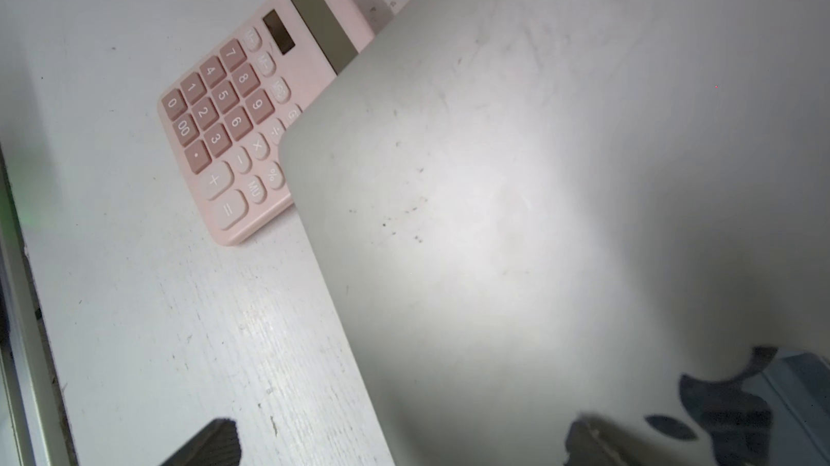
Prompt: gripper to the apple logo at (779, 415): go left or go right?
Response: right

